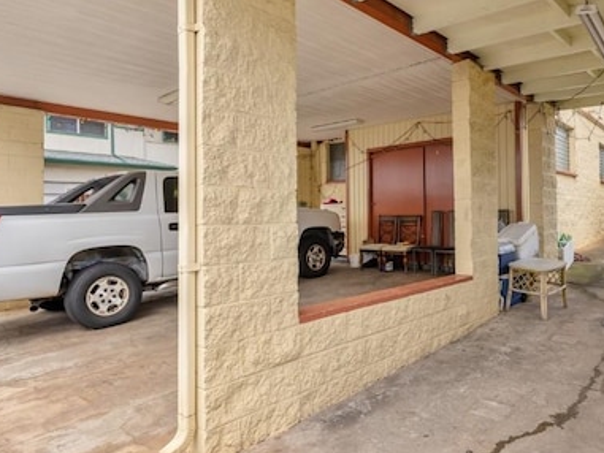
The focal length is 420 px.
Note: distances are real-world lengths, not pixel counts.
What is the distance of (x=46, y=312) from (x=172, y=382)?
11.2 ft

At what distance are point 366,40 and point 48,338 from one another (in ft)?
14.6

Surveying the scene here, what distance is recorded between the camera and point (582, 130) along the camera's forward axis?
9.13 meters

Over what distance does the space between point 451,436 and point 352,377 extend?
2.70ft

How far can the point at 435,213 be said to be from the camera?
24.9 ft

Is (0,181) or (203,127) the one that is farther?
(0,181)

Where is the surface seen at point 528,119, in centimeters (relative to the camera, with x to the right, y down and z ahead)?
(368, -173, 635)

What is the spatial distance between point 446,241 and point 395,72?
3.51 meters

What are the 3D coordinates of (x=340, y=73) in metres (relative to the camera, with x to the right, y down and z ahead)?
(0.51, -1.94, 5.29)

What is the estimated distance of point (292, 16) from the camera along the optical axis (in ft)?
8.86

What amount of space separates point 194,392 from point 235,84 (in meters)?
1.68

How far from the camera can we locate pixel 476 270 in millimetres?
4410

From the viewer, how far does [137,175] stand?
539 centimetres

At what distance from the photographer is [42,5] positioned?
144 inches

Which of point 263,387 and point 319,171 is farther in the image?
point 319,171

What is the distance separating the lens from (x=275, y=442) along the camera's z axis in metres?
2.55

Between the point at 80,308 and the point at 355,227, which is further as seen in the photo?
the point at 355,227

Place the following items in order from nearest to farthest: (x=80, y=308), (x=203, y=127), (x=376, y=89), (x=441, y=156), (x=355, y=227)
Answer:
(x=203, y=127) < (x=80, y=308) < (x=376, y=89) < (x=441, y=156) < (x=355, y=227)

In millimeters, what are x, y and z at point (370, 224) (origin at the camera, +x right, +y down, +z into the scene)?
(1485, -62, 8798)

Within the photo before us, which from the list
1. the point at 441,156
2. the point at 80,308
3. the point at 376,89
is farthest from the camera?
the point at 441,156

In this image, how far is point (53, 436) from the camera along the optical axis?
2760mm

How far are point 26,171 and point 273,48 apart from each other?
5.14 m

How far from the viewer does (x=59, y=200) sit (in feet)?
18.3
